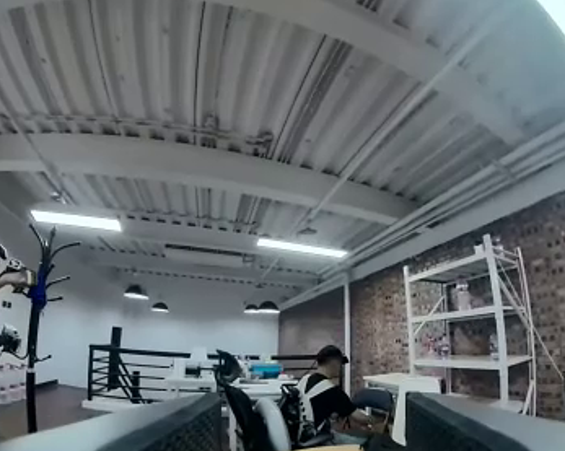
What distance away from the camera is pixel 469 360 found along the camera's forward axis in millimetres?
1371

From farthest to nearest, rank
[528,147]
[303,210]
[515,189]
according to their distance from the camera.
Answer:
[303,210] → [515,189] → [528,147]

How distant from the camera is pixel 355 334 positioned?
3779 mm

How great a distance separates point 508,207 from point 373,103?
1.601 m

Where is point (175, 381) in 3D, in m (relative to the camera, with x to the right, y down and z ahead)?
(-1.183, 1.572, 2.162)

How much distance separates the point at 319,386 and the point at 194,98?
7.413 ft

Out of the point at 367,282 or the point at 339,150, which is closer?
the point at 339,150

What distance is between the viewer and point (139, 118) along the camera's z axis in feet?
6.585

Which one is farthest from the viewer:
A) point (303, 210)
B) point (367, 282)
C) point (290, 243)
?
point (367, 282)

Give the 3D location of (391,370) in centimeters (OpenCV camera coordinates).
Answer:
(148.8, 195.7, 276.0)

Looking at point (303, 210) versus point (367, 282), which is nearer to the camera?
point (303, 210)

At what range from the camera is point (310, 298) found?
5.174 meters

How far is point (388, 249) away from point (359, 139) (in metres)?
1.984

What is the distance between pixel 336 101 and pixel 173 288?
14.652ft

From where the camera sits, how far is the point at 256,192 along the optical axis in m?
2.398

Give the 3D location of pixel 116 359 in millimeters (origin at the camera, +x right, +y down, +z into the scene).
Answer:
(-3082, 2222, 3621)

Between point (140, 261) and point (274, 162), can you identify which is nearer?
point (274, 162)

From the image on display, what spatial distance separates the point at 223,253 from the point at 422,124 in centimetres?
348.7

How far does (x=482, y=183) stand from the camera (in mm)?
1831

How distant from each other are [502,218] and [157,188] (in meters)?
3.788

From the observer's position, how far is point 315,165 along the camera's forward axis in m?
2.513

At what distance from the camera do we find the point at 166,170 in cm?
212.9

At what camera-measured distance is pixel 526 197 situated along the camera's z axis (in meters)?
1.642
